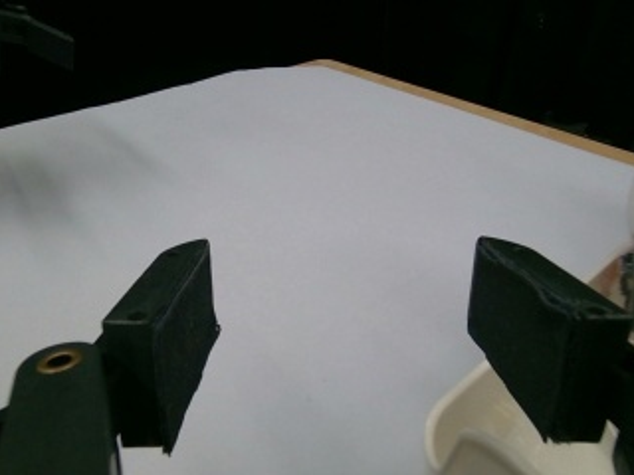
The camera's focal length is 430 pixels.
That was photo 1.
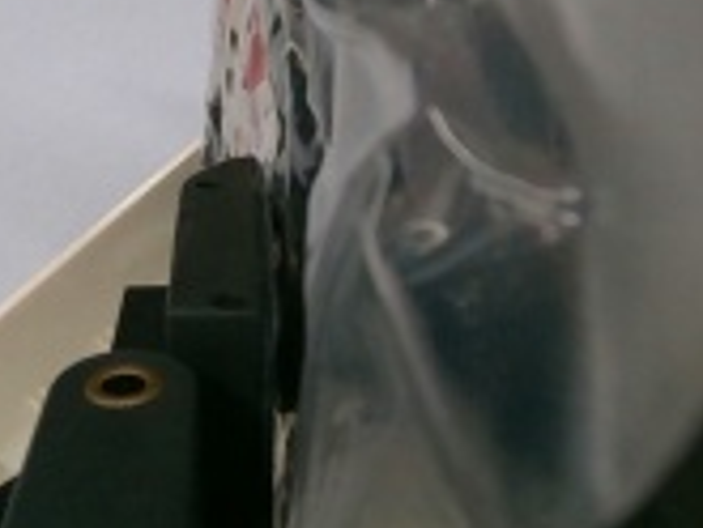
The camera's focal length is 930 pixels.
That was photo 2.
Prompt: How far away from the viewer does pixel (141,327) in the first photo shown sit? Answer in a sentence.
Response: Pixel (141,327) in the first photo shown appears at a camera distance of 6.4 cm.

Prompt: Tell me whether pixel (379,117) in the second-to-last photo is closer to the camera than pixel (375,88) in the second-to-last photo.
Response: Yep.

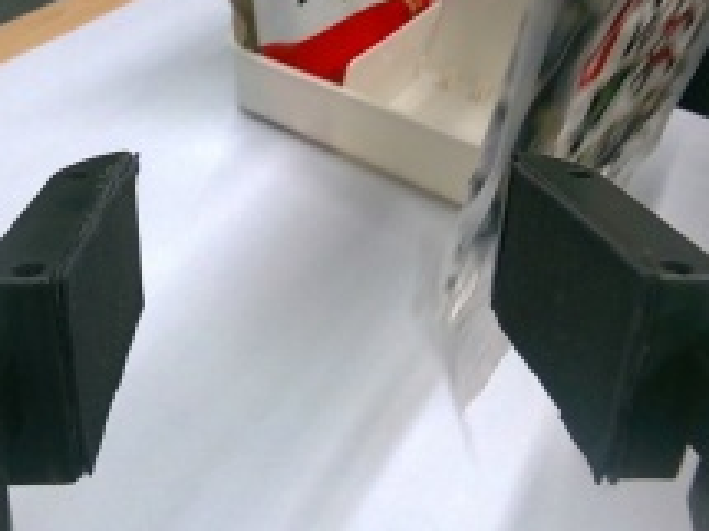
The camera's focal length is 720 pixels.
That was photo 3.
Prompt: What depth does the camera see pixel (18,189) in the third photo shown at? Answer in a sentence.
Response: In camera coordinates, pixel (18,189) in the third photo shown has a depth of 38.4 cm.

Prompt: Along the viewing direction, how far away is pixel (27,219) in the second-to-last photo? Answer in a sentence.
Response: Looking through the camera, pixel (27,219) in the second-to-last photo is about 30.8 cm away.

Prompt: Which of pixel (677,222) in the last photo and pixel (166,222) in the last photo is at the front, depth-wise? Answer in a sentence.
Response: For pixel (677,222) in the last photo versus pixel (166,222) in the last photo, closer to the camera is pixel (166,222) in the last photo.

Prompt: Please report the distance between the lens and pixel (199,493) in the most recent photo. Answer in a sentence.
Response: By my estimate, pixel (199,493) in the most recent photo is 27.9 cm from the camera.

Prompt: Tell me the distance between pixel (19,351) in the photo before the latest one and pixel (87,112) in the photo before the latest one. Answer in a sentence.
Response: Pixel (19,351) in the photo before the latest one and pixel (87,112) in the photo before the latest one are 12.6 cm apart.

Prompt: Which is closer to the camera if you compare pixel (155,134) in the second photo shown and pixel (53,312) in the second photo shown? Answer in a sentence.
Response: For pixel (155,134) in the second photo shown versus pixel (53,312) in the second photo shown, closer to the camera is pixel (53,312) in the second photo shown.

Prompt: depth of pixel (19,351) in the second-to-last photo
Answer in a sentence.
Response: From where the picture was taken, pixel (19,351) in the second-to-last photo is about 23.8 cm away.

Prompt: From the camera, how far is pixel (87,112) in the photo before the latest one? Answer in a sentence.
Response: The camera sees pixel (87,112) in the photo before the latest one at a depth of 33.5 cm.

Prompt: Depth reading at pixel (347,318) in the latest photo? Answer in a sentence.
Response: The distance from the camera to pixel (347,318) in the latest photo is 35.9 cm.

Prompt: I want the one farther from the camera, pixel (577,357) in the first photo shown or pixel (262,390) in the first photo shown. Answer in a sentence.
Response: Measured from the camera, the farther of pixel (577,357) in the first photo shown and pixel (262,390) in the first photo shown is pixel (262,390) in the first photo shown.

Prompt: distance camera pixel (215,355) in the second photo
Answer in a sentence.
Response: Pixel (215,355) in the second photo lies at roughly 7.7 cm from the camera.

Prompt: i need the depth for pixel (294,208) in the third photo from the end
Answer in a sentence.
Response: From the lens, pixel (294,208) in the third photo from the end is about 34.4 cm away.

